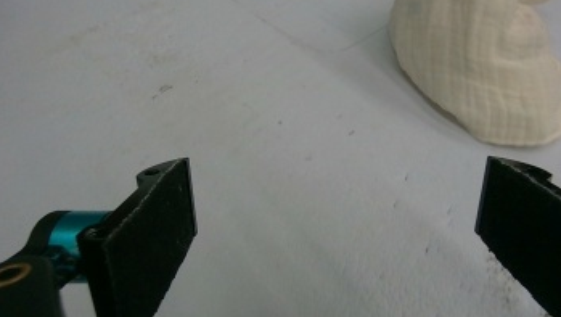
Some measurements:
Query: The point at (270, 32) and the point at (201, 20): distance (cm)?
Result: 5.8
Query: Distance of the point at (380, 84) relative to the point at (163, 90) (cm)?
Result: 14.6
Query: Would you say the point at (384, 214) or the point at (270, 32) is farther from the camera?
Result: point at (270, 32)
Query: Which one is closer up, the point at (380, 84) or the point at (201, 20)?
Result: point at (380, 84)
